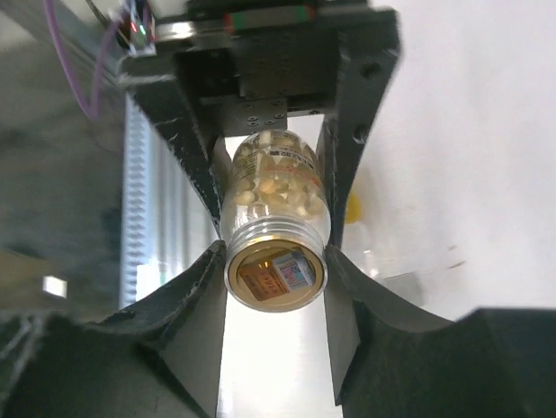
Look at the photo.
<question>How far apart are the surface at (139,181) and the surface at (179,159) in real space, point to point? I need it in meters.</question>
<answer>About 0.306 meters.</answer>
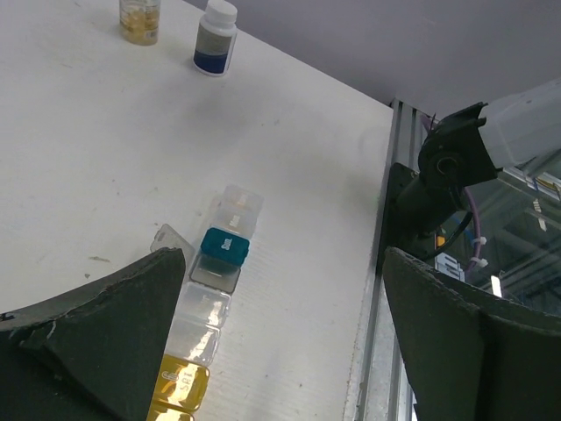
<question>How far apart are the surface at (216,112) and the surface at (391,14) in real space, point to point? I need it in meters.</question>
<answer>About 0.355 meters.</answer>
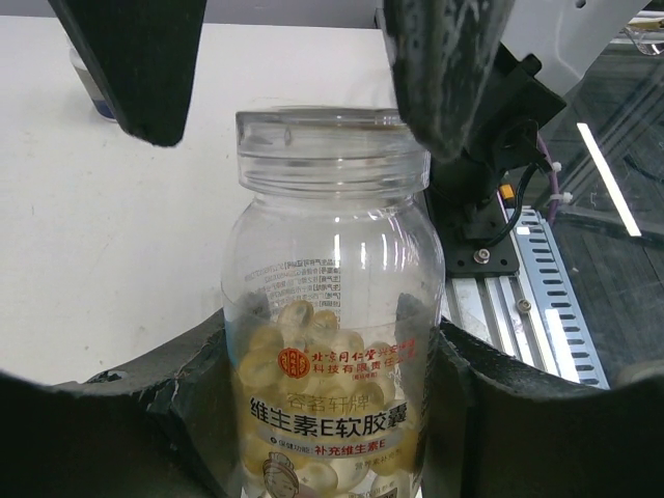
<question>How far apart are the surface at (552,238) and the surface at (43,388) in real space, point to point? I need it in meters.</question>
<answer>About 0.417 meters.</answer>
